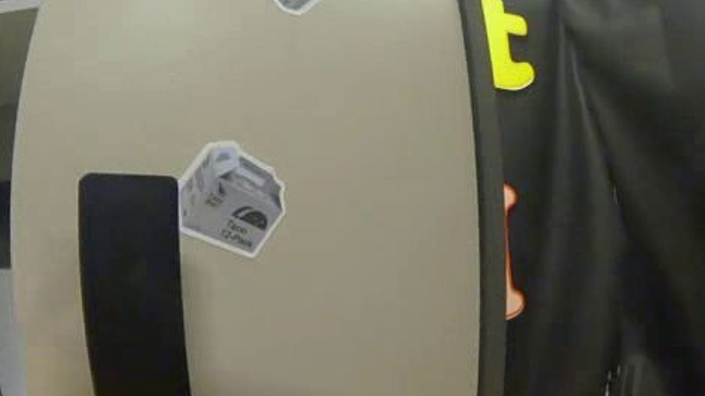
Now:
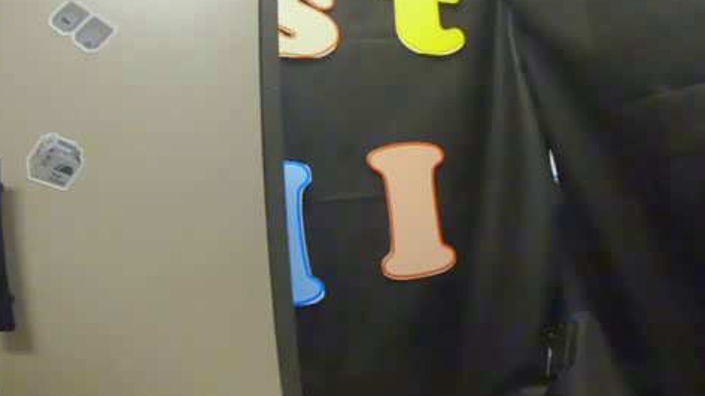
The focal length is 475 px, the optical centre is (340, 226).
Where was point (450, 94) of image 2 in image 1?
[521, 132]
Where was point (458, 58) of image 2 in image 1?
[526, 95]
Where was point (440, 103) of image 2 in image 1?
[512, 141]
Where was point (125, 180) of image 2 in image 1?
[319, 239]
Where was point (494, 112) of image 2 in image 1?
[558, 153]
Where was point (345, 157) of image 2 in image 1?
hidden
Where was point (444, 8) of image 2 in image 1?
[514, 40]
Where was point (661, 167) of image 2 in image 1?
out of view
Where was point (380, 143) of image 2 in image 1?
hidden
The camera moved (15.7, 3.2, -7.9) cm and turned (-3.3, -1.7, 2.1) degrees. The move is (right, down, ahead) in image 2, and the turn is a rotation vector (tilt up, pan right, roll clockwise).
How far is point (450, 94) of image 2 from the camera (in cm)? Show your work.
Match in image 1: (521, 132)
Lens distortion: too large to triangulate
Depth ≈ 100.3 cm
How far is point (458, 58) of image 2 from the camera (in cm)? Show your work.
Match in image 1: (526, 95)
Lens distortion: too large to triangulate
Depth ≈ 100.9 cm
